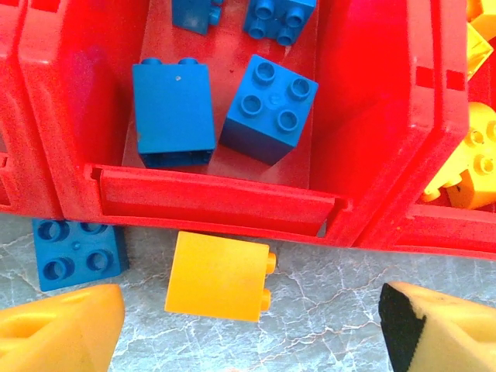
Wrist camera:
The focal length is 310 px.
The blue lego seen at (173, 100) is out of line with the gripper, and to fix that it must be moved in the image to the right.
from the camera's view, the blue brick seen at (269, 110) is, relative to the blue lego seen at (173, 100), on the right.
